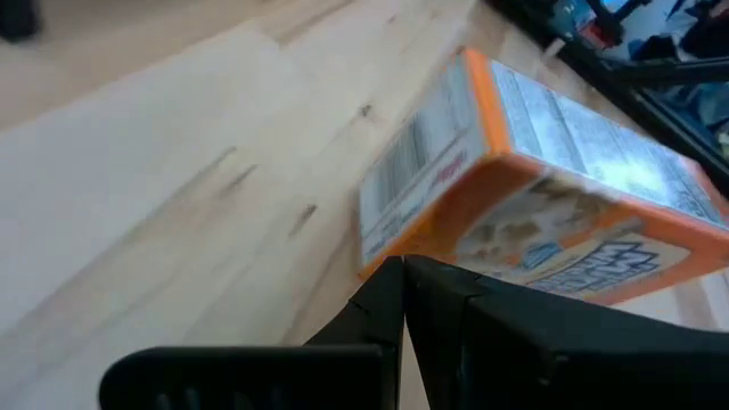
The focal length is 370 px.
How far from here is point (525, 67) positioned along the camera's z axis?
0.379 m

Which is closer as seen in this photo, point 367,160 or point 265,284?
point 265,284

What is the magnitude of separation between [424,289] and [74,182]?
105 mm

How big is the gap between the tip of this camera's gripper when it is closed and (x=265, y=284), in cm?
4.6

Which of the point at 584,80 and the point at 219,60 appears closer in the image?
the point at 219,60

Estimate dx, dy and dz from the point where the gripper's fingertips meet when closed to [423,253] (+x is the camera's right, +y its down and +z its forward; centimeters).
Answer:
(0.7, -0.5, 0.7)

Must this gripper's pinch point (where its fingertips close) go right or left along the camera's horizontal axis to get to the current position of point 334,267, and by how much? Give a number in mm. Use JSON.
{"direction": "left", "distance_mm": 23}

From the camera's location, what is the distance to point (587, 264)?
0.401 ft

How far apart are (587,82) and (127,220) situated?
502 millimetres

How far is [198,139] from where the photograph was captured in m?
0.138

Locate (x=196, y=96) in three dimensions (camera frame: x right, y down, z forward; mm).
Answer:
(-70, -45, 149)

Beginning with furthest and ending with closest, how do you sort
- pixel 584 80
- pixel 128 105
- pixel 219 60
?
pixel 584 80
pixel 219 60
pixel 128 105

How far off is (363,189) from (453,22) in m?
0.283

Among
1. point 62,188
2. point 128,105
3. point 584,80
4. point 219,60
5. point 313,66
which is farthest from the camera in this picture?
point 584,80

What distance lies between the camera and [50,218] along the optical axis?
9.8cm

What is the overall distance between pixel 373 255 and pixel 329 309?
2.4cm

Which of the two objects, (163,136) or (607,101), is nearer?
(163,136)

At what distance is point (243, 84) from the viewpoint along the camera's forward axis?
167 millimetres

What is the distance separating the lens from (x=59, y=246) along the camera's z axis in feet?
0.314

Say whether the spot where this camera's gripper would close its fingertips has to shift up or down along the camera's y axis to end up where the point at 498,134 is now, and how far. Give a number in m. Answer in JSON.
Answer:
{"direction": "up", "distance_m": 0.037}

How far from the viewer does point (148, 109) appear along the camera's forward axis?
0.134 metres

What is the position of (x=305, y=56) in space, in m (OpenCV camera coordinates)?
(-0.034, -0.084, 0.204)

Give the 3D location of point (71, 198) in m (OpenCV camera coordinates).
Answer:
(-0.084, -0.003, 0.104)

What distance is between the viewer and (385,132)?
0.207 meters

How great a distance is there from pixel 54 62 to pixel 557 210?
16.8cm

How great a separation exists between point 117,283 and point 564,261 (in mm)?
134

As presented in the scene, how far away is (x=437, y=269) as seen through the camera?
89 millimetres
